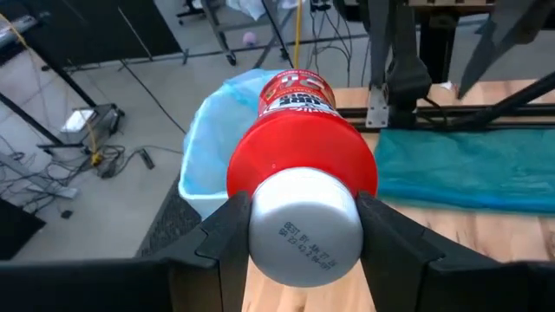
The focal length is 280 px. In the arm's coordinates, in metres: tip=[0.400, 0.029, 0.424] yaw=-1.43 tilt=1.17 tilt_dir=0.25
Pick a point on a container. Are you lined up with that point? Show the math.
Container: at (298, 177)
Where the gripper would land, going straight down: (305, 208)
Gap right in the picture ~ 0.002 m
Gap up in the picture ~ -0.002 m
Picture right, in the arm's axes = (cos(yaw), sin(yaw)) = (cos(-1.43), sin(-1.43)) = (0.140, -0.990)
Picture up, in the arm's axes = (-sin(yaw), cos(yaw)) = (0.990, 0.140)
Move = gap right * picture right + gap up * picture up = 0.002 * (0.140, -0.990) + (-0.002) * (0.990, 0.140) = (-0.002, -0.002) m
Target = tip + move = (0.400, 0.029) + (-0.002, -0.002) = (0.398, 0.027) m
Length of the move = sqrt((-0.002)**2 + (-0.002)**2) = 0.003 m
Lined up (within 0.02 m)? 0.003 < 0.02, so yes
